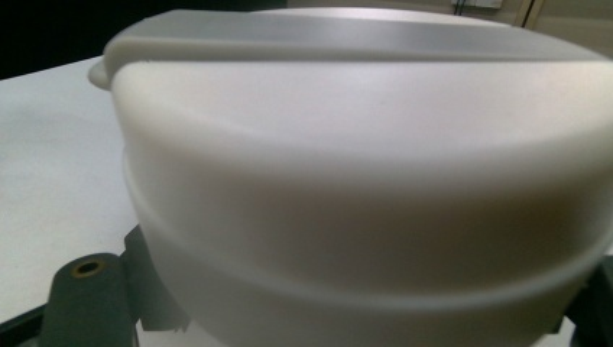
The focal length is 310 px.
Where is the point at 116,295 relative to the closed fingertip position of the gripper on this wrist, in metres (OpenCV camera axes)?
(-0.044, 0.014, -0.054)

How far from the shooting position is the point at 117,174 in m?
0.221

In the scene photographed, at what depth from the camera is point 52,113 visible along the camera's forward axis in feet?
0.971

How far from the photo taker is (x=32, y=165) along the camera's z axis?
22.9 cm

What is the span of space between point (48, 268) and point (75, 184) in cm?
7.2

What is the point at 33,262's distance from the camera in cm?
16.1

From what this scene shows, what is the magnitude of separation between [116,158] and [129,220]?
76 millimetres

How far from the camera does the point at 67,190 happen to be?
0.207m

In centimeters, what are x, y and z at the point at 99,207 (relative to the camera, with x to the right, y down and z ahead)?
(-12.8, 2.1, 19.3)

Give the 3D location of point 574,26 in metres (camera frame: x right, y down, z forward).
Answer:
(0.907, -0.497, 1.051)

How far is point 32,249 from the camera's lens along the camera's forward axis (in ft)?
0.550

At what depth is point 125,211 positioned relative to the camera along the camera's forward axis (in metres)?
0.191

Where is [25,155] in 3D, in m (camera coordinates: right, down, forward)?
(-0.215, -0.015, 0.240)

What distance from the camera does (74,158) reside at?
236mm

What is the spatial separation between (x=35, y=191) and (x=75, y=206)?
0.125ft

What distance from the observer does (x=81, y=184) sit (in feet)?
0.693

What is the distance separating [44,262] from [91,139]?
12.9cm

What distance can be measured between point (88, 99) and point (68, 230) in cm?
20.1

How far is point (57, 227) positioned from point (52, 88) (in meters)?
0.248
